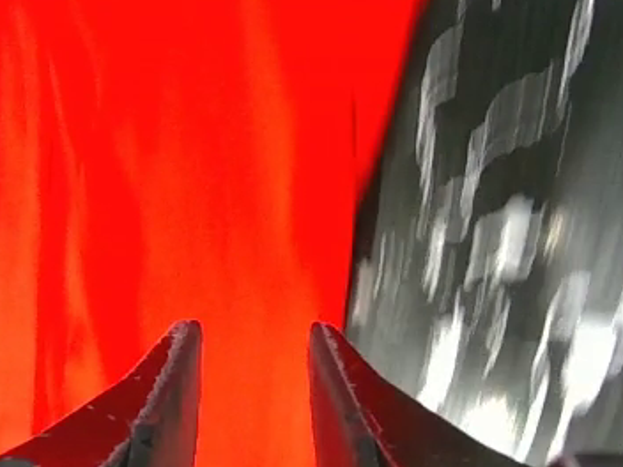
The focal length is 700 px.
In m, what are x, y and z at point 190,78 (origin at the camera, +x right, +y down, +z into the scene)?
(-0.045, -0.058, 0.257)

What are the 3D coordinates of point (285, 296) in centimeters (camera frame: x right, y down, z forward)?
(-1.0, 2.4, 26.0)

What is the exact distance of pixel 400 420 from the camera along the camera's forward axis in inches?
3.70

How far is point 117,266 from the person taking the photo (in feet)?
0.904

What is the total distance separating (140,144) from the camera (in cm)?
26.5

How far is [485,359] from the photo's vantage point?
250 millimetres

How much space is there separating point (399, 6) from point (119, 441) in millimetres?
190

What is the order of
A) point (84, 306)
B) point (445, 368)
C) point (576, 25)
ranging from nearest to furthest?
point (576, 25)
point (445, 368)
point (84, 306)

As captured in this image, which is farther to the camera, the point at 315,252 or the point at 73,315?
the point at 73,315

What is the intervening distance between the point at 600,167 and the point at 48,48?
0.692 feet

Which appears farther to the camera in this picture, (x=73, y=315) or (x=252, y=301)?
(x=73, y=315)

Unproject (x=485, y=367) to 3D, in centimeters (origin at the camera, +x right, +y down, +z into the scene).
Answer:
(6.2, 4.8, 25.0)

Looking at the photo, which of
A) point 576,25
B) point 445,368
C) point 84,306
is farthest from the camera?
point 84,306

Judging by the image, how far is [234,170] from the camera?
0.842 ft

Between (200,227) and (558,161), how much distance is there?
0.423ft

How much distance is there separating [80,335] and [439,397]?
0.148m

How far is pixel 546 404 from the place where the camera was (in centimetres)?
24.6

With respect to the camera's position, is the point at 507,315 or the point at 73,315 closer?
the point at 507,315

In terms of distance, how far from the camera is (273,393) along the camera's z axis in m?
0.266

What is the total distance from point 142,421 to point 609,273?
0.191 metres

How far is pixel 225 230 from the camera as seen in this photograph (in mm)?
261

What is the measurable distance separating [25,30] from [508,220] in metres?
0.202

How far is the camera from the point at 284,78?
248 millimetres
